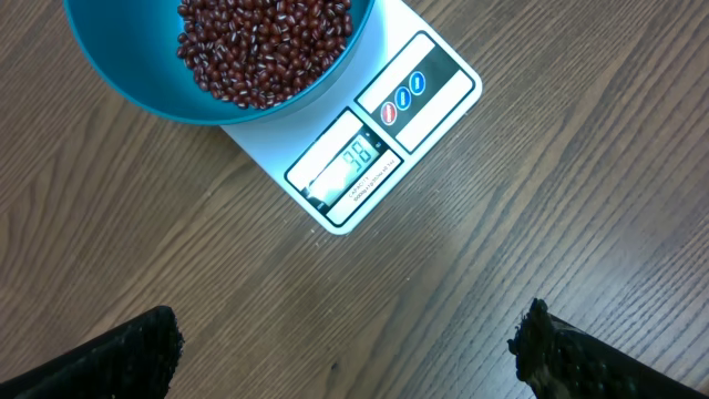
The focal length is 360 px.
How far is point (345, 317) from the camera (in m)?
0.271
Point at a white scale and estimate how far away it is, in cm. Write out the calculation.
Location: (338, 150)
Opposite edges: (280, 184), (434, 31)
Span in pixels = sqrt((434 - 280)^2 + (184 - 31)^2) = 217 px
Physical span: about 15.1 cm
Depth = focal length * physical span / span in pixels = 360 * 15.1 / 217 = 25.1 cm
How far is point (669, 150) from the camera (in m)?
0.250
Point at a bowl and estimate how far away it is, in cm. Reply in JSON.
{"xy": [126, 29], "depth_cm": 21.5}
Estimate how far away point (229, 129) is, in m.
0.259
